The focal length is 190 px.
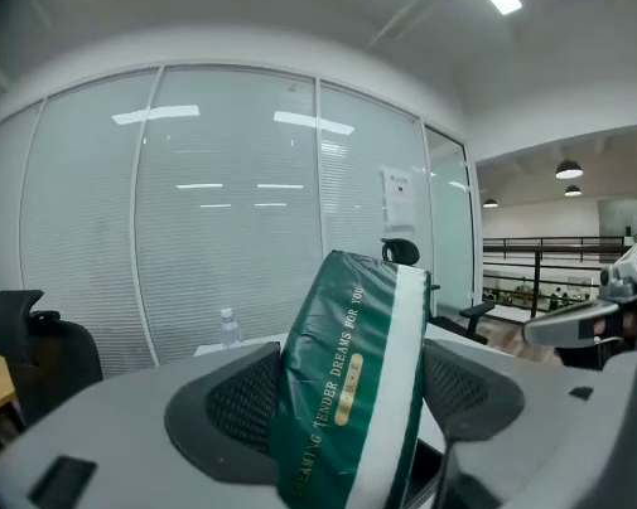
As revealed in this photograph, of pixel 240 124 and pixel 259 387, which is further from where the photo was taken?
pixel 240 124

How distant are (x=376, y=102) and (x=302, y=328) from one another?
6.013ft

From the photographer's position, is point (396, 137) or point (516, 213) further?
point (516, 213)

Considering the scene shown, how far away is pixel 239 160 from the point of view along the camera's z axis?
98.3 centimetres

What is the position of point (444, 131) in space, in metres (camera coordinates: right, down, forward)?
(1.335, -1.372, 1.577)

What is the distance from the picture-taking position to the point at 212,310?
962 mm

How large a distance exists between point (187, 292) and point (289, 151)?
3.203 ft

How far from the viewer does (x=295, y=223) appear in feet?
3.631

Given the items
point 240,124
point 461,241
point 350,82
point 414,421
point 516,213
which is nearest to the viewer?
point 414,421

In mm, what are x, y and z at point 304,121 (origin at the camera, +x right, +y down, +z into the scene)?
(-112, -863, 1097)

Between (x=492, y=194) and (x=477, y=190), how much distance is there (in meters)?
2.124

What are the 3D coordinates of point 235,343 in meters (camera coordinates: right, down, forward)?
(-0.242, 0.251, 0.504)

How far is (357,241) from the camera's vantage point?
4.120ft

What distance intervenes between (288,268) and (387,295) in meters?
1.034

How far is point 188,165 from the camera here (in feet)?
2.930

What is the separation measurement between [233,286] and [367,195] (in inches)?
40.55

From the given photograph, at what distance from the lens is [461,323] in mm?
1844

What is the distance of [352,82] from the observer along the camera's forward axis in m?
1.202

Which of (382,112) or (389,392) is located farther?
(382,112)

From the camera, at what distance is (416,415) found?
59 mm

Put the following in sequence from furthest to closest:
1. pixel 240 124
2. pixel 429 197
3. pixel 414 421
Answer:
pixel 429 197, pixel 240 124, pixel 414 421

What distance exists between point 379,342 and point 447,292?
6.986 ft

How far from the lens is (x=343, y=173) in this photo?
120.3 cm
